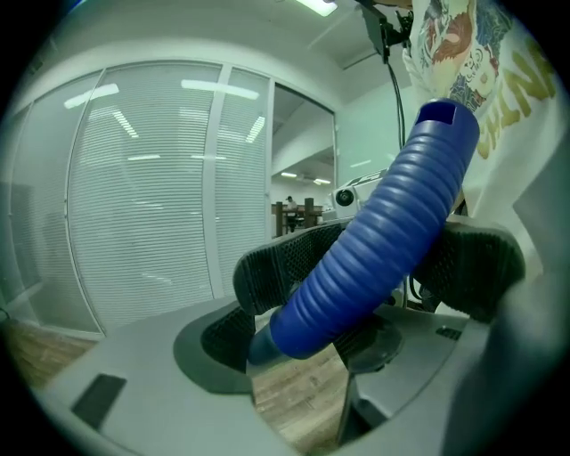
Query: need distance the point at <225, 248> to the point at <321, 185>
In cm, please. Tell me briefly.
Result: 419.8 cm or so.
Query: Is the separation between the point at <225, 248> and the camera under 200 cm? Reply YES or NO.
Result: YES
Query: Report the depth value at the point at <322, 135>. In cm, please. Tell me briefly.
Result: About 227.6 cm from the camera.
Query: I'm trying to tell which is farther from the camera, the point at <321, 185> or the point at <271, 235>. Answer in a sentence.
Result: I think the point at <321, 185>.
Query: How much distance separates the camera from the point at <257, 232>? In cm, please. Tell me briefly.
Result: Roughly 113.9 cm from the viewpoint.
